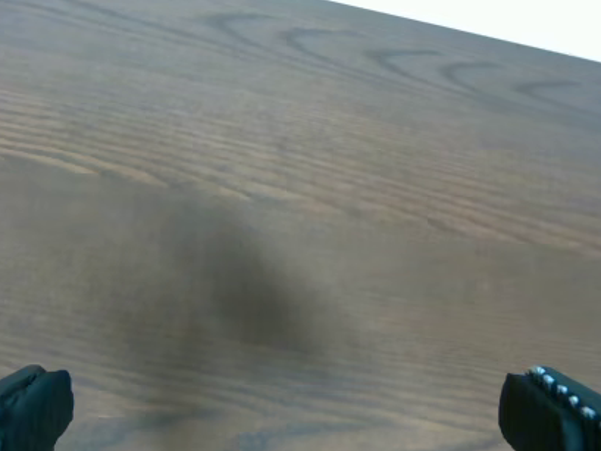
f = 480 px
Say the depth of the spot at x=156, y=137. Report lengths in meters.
0.438 m
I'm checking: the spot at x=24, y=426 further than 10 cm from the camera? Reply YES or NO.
NO
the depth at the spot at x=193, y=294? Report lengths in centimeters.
36.2 cm
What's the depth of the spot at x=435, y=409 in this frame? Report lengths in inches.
13.9 in
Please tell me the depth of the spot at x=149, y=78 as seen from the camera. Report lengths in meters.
0.479 m
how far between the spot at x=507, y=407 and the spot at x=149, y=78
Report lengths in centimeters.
47.0 cm
